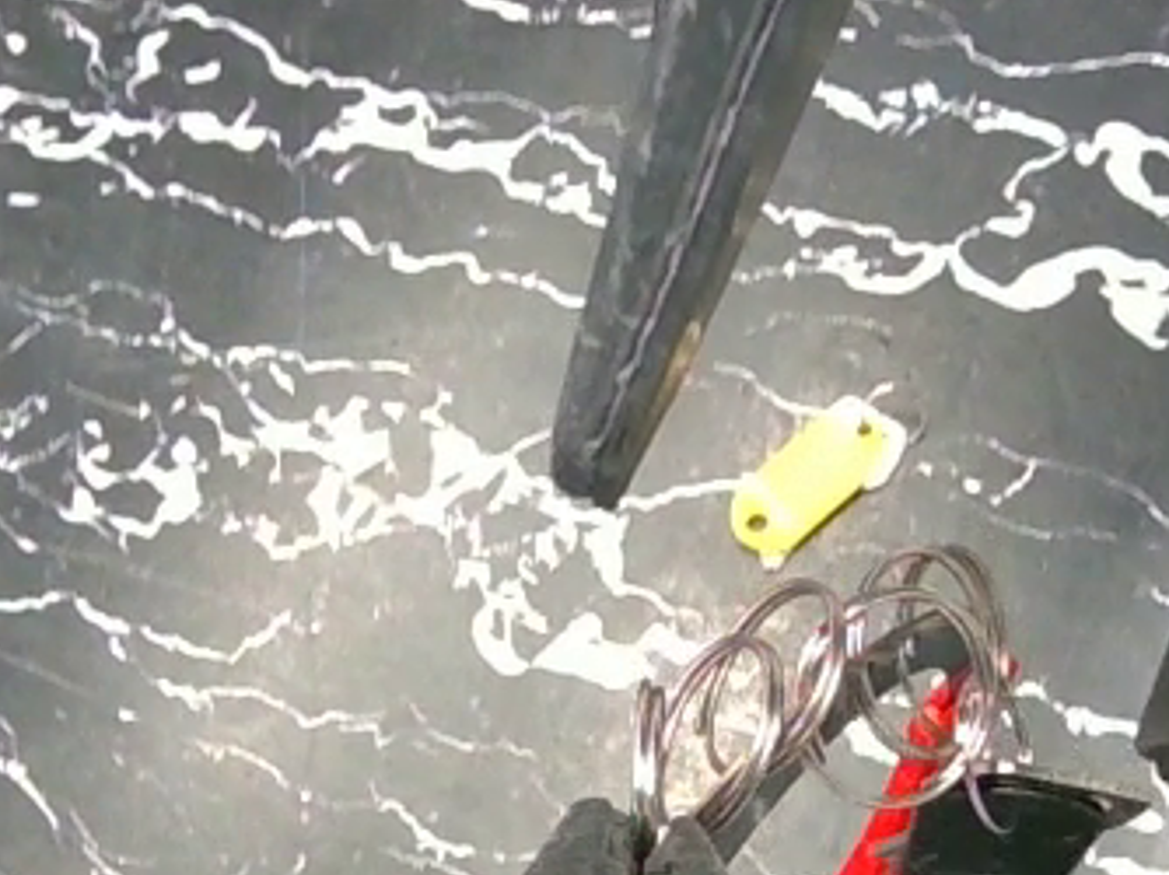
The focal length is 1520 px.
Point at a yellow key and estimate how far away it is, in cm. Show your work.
Pixel: (834, 460)
Edges: (735, 535), (886, 421)
Size in the image = √((886 - 735)² + (535 - 421)²) = 189 px
Real size ≈ 5.2 cm
Depth = focal length × real size / size in the image = 1520 × 5.2 / 189 = 41.8 cm
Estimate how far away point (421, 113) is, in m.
0.46
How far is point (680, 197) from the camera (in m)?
0.10
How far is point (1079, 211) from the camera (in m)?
0.43
